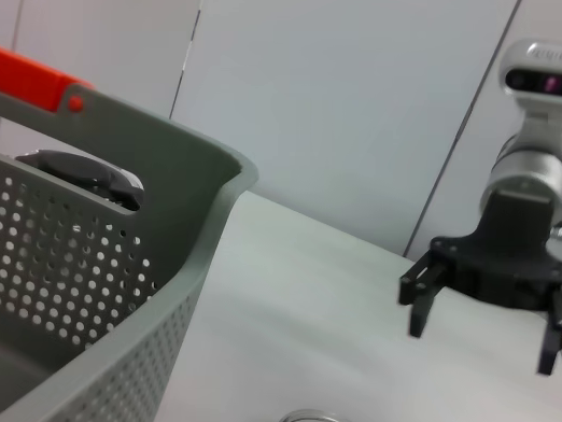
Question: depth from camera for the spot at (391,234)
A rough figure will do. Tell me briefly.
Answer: Estimated at 888 mm.

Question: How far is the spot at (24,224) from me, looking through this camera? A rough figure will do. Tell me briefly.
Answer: Around 415 mm.

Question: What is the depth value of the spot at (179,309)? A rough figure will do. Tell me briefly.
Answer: Somewhere near 311 mm.

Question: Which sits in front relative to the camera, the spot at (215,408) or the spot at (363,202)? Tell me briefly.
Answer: Looks like the spot at (215,408).

